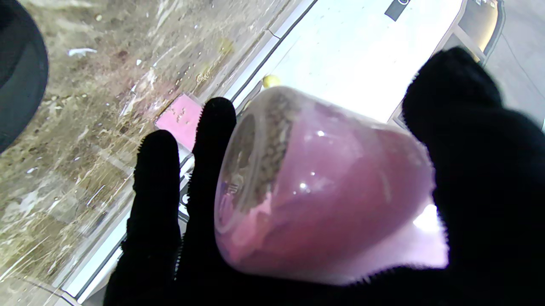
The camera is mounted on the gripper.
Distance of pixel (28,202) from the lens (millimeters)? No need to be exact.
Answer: 154 millimeters
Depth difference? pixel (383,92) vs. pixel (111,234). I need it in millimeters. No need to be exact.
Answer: 106 millimeters
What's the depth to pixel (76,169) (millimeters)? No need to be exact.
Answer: 181 millimeters
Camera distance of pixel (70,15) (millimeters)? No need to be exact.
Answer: 95 millimeters
